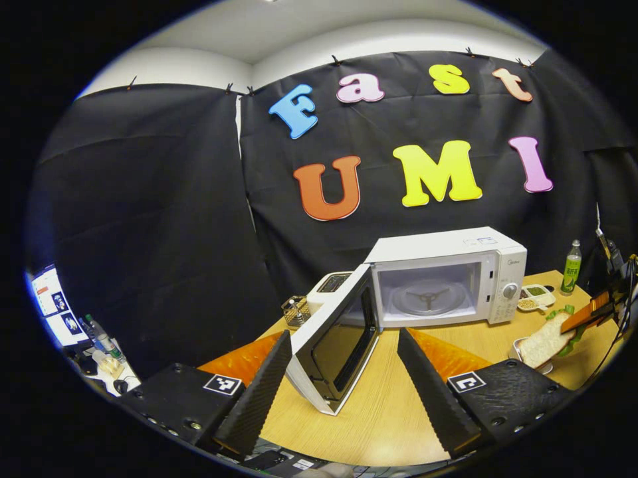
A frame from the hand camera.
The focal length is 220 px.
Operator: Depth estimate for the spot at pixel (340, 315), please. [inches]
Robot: 13.3 inches
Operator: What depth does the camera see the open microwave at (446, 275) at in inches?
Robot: 23.2 inches
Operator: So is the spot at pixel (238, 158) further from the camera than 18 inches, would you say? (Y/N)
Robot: Y
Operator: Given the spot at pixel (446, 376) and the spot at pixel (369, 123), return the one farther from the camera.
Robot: the spot at pixel (369, 123)
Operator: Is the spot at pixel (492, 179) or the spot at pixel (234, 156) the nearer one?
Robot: the spot at pixel (492, 179)
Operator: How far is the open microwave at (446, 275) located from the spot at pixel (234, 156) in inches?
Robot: 41.9 inches
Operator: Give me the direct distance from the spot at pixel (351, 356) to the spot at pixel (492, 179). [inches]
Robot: 35.2 inches
